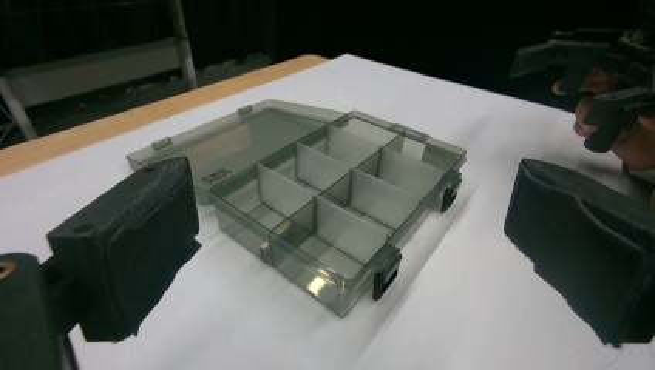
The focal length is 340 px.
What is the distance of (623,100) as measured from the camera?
0.814 ft

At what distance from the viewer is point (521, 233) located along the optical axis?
0.08 metres

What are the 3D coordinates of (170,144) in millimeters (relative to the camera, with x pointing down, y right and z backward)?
(-45, -170, -362)

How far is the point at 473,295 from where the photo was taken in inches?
9.24

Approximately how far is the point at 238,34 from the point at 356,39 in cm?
158.5

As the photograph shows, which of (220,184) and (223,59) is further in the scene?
(223,59)

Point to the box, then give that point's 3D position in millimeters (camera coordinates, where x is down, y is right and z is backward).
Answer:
[340, 208], at (17, 9, -239)

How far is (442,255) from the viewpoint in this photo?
0.868 ft

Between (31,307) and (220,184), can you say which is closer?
(31,307)

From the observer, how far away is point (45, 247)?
0.821 ft

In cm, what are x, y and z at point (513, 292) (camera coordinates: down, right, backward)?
(7.7, 13.3, -23.9)

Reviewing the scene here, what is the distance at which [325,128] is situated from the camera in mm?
339

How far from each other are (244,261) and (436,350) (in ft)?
0.47

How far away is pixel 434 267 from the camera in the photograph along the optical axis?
9.99 inches

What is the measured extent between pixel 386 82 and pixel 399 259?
425 millimetres

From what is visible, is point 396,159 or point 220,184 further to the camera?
point 396,159

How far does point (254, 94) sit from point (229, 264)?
1.079ft

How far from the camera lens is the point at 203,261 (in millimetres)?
248
